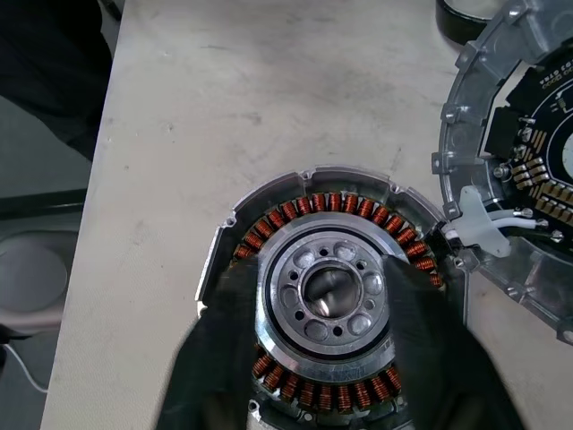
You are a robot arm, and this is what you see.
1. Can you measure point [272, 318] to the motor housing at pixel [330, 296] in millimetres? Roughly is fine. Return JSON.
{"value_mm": 20}
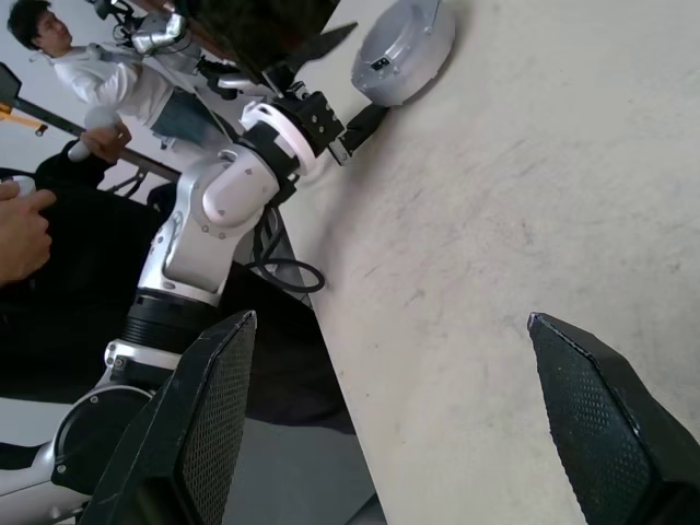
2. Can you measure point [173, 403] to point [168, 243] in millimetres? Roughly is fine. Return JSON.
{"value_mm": 246}
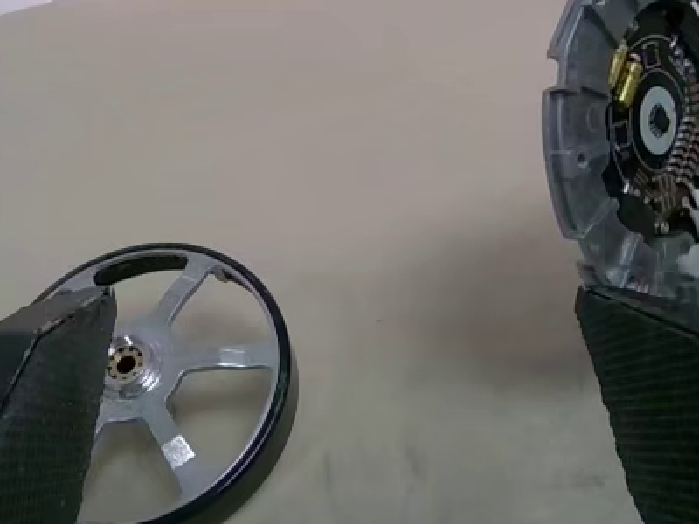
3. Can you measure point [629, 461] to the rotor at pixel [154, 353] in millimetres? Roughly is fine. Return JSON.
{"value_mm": 131}
